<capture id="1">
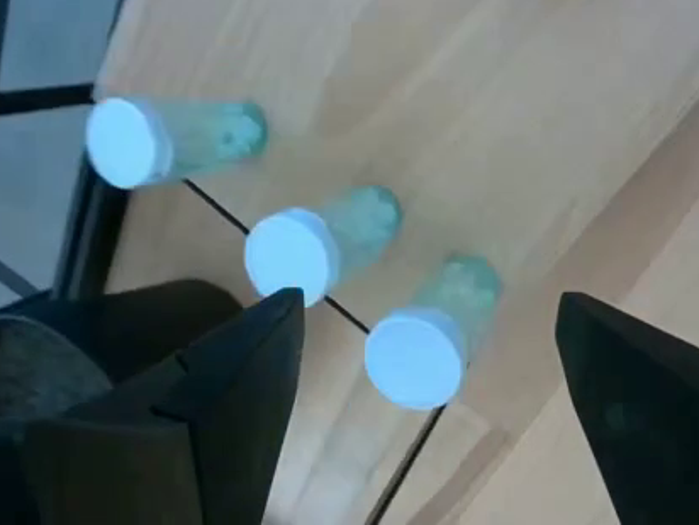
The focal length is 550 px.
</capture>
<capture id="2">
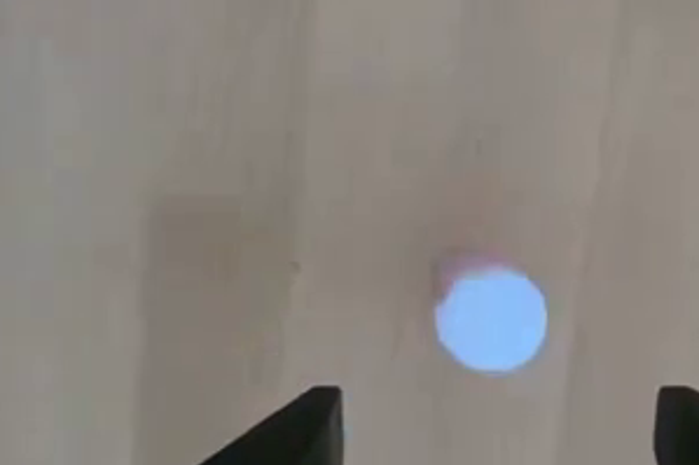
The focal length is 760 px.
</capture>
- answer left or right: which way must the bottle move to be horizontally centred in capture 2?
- left
